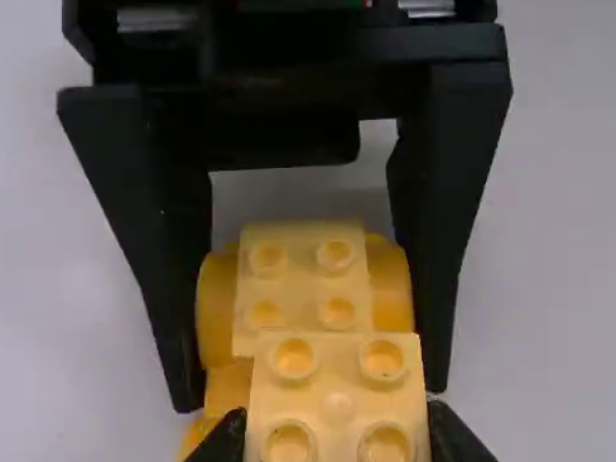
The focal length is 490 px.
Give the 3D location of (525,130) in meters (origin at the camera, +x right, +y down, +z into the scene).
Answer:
(0.092, -0.043, 0.205)

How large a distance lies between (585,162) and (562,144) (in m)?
0.012

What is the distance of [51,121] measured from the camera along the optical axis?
22.9 centimetres

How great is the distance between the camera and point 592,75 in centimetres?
22.6

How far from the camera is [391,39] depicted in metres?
0.109

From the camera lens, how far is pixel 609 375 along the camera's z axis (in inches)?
5.45

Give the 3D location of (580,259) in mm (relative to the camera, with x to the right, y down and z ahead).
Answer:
(94, 10, 164)

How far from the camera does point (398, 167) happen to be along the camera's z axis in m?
0.141

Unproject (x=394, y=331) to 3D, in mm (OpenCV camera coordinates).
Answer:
(21, 24, 117)

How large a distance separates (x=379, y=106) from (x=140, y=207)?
6.3cm

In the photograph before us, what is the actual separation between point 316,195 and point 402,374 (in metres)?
0.112

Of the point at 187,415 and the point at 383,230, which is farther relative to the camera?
the point at 383,230

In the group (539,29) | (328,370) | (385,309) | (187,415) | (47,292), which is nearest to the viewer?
(328,370)

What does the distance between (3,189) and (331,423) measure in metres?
0.181

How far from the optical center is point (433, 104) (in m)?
0.104

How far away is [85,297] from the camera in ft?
0.555

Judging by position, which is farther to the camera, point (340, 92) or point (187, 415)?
point (187, 415)

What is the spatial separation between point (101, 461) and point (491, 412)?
0.360 feet

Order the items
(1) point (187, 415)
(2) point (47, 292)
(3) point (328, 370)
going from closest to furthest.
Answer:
(3) point (328, 370) → (1) point (187, 415) → (2) point (47, 292)

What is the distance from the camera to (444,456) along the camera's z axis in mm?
71

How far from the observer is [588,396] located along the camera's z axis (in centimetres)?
13.5

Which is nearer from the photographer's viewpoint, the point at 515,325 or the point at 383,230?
the point at 515,325

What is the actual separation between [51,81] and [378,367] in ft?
0.758
